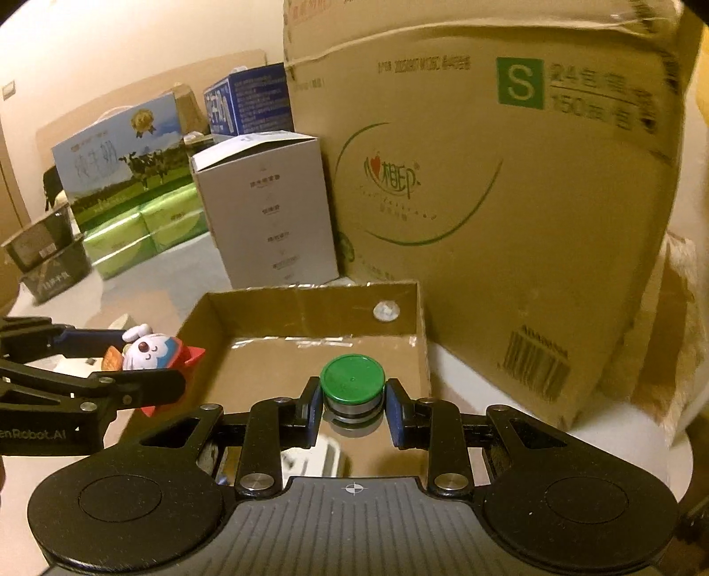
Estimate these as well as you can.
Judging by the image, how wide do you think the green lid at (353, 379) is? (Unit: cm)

About 2.6 centimetres

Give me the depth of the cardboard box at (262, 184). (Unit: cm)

About 31.1 centimetres

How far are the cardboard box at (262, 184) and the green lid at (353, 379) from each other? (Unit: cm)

About 25.4 centimetres

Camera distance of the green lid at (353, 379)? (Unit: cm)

About 12.9 centimetres

